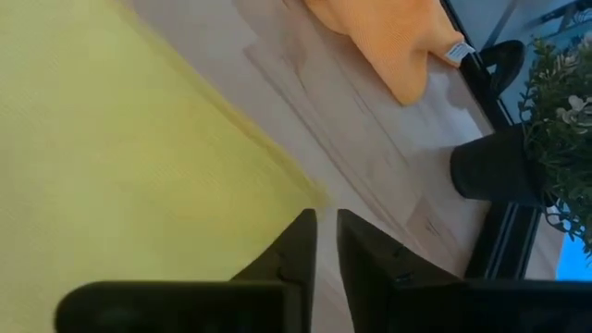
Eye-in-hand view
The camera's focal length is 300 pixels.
forward distance from the gripper tips along the gripper's axis to the yellow towel at [153, 192] = 68 mm
the orange towel at [400, 29] z distance from camera = 270 mm
left/right shift for the yellow towel at [153, 192] = left 97 mm
fingertip centering move for the orange towel at [400, 29] = right 82 mm / up 79 mm
